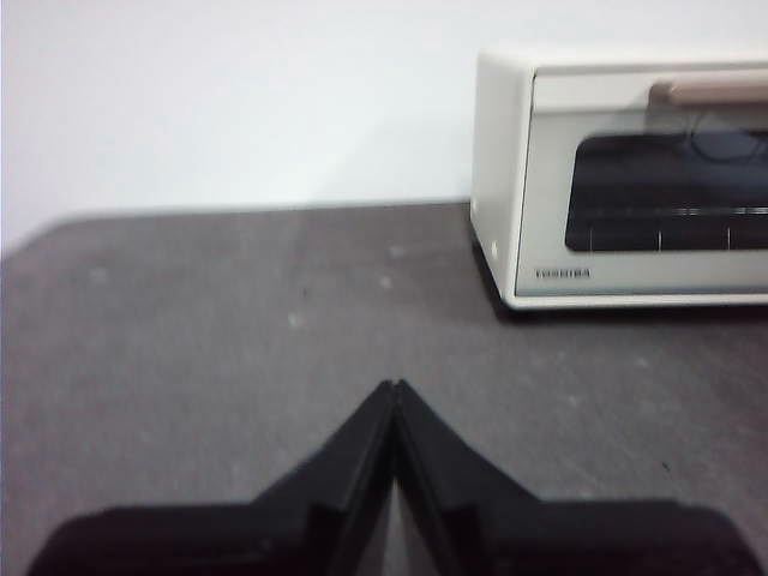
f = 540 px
1. How far forward until the jaws are level with the blue bowl at (731, 147)? Tell me briefly.
Close to 270 millimetres.
2. To grab the blue bowl at (731, 147), do I steer left or right? Tell me briefly.
Should be right.
3. From the end effector's own viewpoint, up or down to point at the blue bowl at (731, 147)? Tell me briefly.
Needs to go up.
